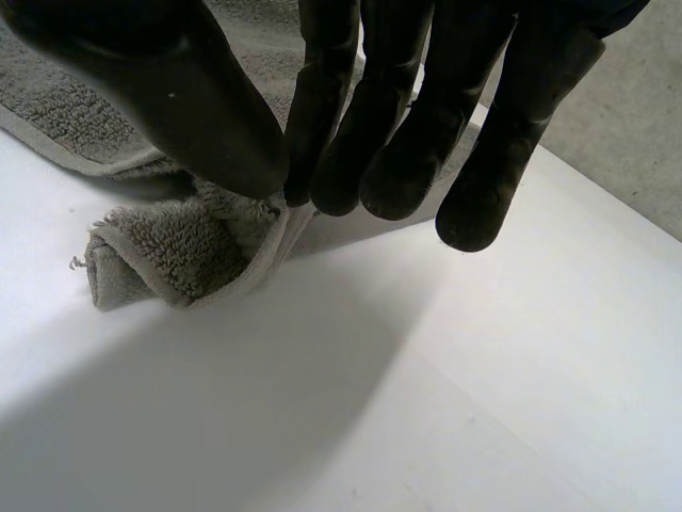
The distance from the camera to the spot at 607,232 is 43.7 centimeters.
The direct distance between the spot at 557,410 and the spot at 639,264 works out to 29.5 centimeters.
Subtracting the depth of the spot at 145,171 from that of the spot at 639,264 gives 23.6 centimeters.
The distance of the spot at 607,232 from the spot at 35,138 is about 48.7 centimeters.
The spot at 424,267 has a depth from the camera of 22.6 centimeters.
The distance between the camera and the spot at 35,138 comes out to 16.5 centimeters.
